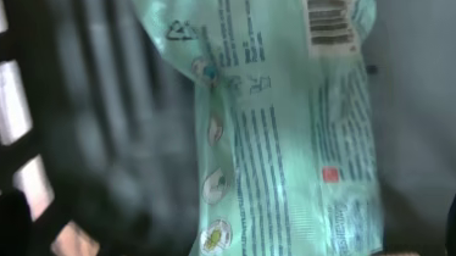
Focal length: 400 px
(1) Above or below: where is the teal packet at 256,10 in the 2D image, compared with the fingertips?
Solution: above
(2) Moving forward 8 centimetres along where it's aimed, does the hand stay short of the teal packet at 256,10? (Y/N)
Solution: N
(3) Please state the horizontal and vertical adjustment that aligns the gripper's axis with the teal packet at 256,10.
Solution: 0.8 centimetres right, then 3.6 centimetres up
